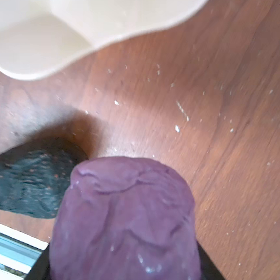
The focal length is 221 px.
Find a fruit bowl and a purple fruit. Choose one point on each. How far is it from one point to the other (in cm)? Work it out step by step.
Fruit bowl: pixel (31, 5), depth: about 14.9 cm
Purple fruit: pixel (126, 216), depth: about 6.6 cm
Gap in the image plane: about 11.9 cm
Depth gap = 14.9 - 6.6 = 8.3 cm
Total distance = sqrt(gap in the image plane^2 + depth gap^2) = sqrt(11.9^2 + 8.3^2) = 14.5 cm
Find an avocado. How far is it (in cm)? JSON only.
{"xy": [31, 183], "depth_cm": 15.0}
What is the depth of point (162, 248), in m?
0.063
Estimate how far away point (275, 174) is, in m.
0.198
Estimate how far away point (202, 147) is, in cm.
19.4
